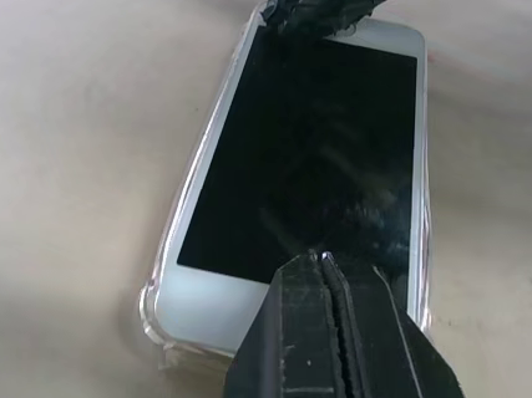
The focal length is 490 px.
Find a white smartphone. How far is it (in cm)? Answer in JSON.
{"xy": [309, 161], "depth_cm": 12.2}
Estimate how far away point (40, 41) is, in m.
0.15
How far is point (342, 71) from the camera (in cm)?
14.1
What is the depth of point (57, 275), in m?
0.11
